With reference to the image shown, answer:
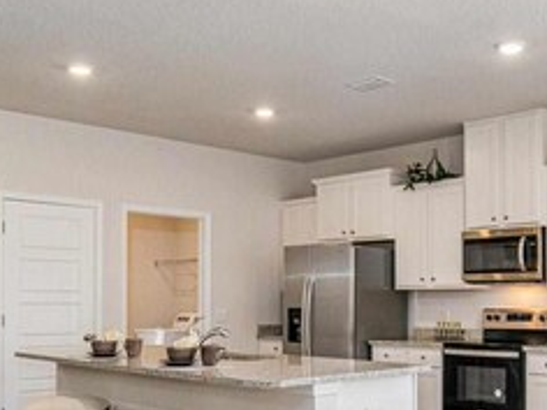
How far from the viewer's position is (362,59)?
4.89 m

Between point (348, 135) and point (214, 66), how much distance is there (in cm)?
214

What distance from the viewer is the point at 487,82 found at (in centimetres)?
524

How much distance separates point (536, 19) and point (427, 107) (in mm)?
1889

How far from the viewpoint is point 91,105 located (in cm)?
630

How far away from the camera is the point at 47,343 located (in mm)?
6590

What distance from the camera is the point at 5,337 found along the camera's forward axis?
639 cm

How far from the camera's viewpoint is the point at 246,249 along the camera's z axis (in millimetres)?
7827

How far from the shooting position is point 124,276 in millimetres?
7018

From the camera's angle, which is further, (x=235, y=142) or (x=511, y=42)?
(x=235, y=142)

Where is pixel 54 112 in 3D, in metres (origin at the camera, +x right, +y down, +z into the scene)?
(-1.62, -0.67, 6.57)

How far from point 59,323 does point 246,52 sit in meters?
2.99

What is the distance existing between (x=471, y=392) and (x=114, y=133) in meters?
3.67

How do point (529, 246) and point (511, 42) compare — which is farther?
point (529, 246)

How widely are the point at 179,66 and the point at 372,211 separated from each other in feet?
8.29

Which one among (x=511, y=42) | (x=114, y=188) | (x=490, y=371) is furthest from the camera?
(x=114, y=188)

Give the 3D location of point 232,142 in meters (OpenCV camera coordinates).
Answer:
(-0.33, -0.54, 7.48)

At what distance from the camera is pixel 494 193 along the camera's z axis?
19.7 feet

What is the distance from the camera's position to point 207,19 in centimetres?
436

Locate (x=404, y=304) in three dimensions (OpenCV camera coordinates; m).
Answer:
(1.17, 0.89, 7.00)

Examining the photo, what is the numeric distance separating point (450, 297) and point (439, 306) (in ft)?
0.52

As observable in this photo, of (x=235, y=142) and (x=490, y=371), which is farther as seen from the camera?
(x=235, y=142)

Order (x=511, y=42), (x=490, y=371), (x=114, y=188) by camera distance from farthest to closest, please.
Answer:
(x=114, y=188) → (x=490, y=371) → (x=511, y=42)
